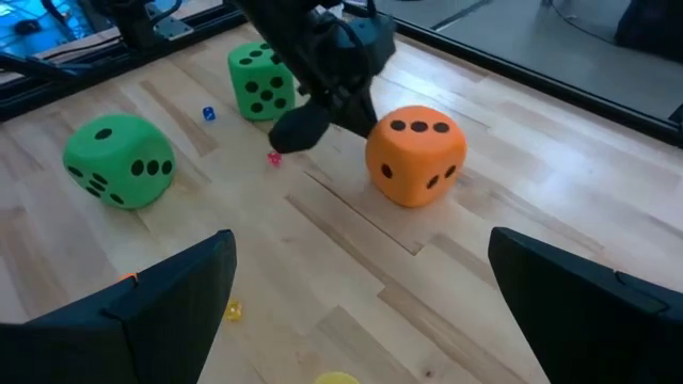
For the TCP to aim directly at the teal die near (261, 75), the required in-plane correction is 11.2 cm left and 3.6 cm up.
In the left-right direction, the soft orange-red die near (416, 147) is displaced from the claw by 6.2 cm right.
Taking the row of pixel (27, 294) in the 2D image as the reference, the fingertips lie above it.
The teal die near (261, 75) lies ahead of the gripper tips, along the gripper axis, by 37.2 cm.
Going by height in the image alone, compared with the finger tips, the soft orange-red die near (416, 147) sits higher.
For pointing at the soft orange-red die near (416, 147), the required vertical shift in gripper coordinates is down.
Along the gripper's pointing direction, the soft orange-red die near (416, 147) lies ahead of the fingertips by 23.2 cm.
